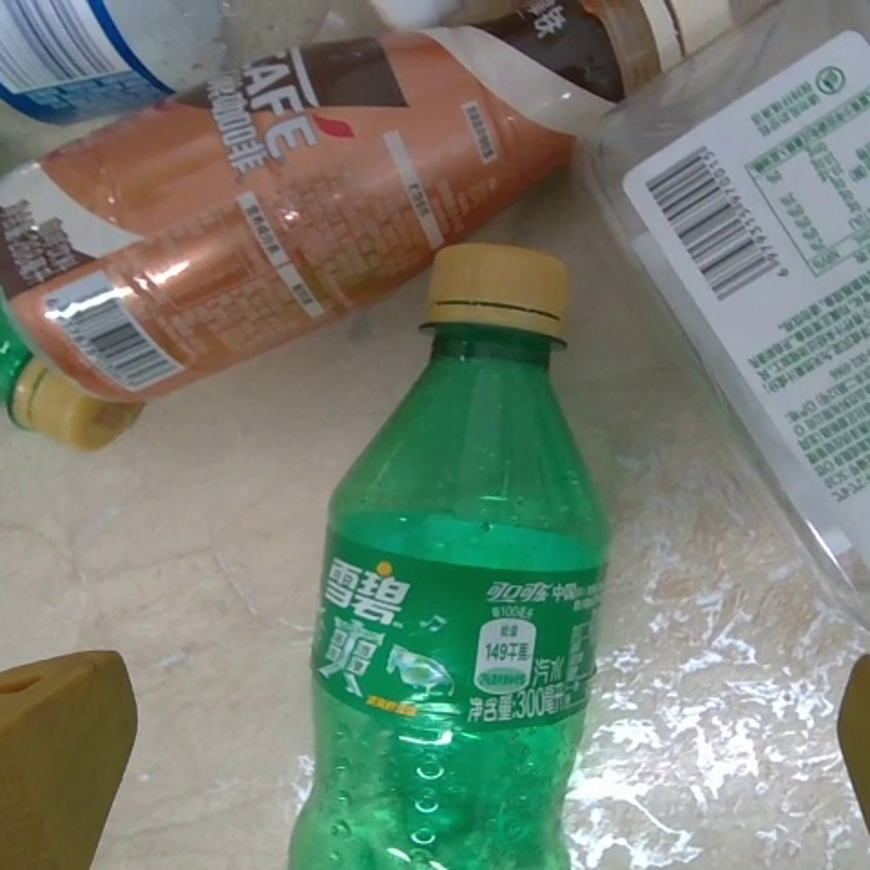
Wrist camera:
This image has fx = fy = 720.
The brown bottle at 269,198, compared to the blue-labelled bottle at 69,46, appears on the right side in the image.
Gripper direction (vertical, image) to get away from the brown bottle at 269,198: down.
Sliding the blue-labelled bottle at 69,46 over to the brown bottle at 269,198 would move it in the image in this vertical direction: down.
